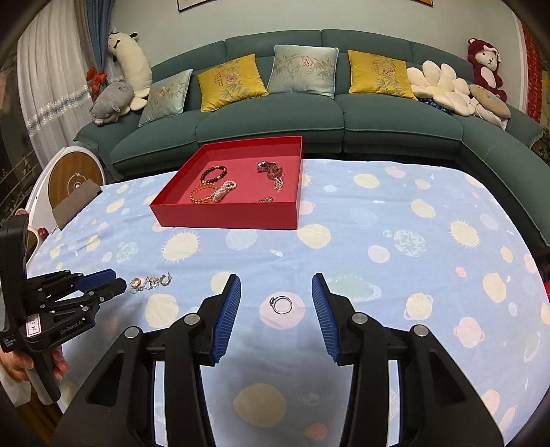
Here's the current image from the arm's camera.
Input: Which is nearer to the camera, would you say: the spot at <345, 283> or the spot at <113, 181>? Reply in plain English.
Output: In this photo, of the spot at <345, 283> and the spot at <113, 181>, the one closer to the camera is the spot at <345, 283>.
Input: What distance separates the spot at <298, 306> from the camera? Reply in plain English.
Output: The depth of the spot at <298, 306> is 21.2 centimetres.
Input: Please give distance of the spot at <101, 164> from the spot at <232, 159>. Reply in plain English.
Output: The 3D distance between the spot at <101, 164> and the spot at <232, 159> comes to 125.0 centimetres.
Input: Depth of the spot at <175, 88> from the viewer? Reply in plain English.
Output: Judging by eye, the spot at <175, 88> is 112.9 centimetres from the camera.
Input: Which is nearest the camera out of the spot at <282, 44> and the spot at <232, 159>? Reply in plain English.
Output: The spot at <282, 44> and the spot at <232, 159> differ in depth, and the closer of them is the spot at <232, 159>.
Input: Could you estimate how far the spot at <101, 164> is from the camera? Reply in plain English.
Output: Looking through the camera, the spot at <101, 164> is about 104.9 centimetres away.
